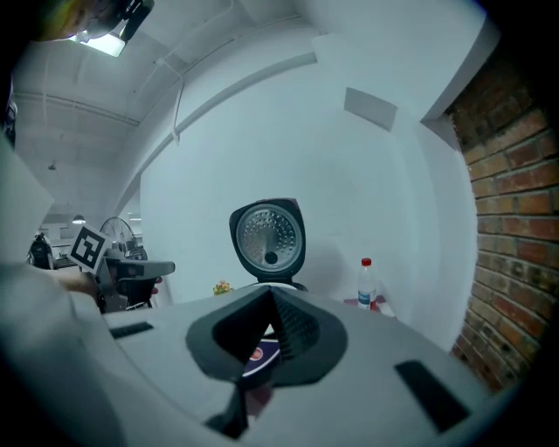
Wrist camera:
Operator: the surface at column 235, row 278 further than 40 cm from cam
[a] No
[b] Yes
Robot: [b]
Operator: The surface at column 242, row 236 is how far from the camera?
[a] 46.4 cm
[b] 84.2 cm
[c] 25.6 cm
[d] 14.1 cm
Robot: [a]
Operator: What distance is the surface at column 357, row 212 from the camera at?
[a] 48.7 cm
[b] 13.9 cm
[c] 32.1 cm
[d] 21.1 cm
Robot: [a]
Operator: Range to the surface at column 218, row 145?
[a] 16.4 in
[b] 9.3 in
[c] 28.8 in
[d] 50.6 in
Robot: [c]
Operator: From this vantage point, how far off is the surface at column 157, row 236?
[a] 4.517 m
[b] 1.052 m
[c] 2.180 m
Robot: [b]
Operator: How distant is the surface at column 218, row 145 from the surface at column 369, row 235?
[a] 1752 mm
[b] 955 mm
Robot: [b]
